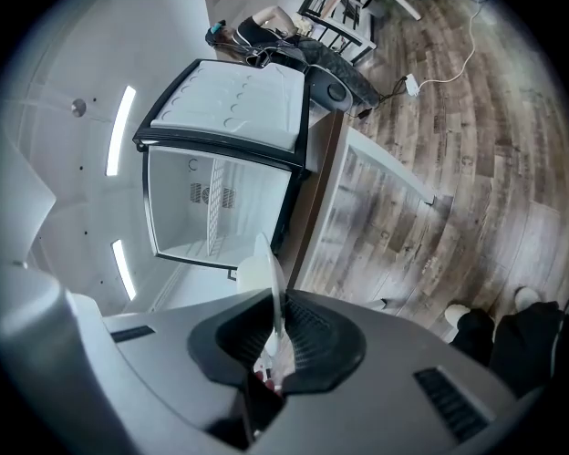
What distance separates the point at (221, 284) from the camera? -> ~4352 millimeters
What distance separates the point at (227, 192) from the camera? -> ~569 millimeters
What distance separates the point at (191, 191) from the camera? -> ~530 millimeters
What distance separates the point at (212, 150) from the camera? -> ~282 millimeters
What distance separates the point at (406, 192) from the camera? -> ~706 millimeters
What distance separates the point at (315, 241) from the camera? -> ~381 millimeters
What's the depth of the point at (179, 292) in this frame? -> ~3542 millimeters
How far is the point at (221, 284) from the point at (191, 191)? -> ~4738 millimeters
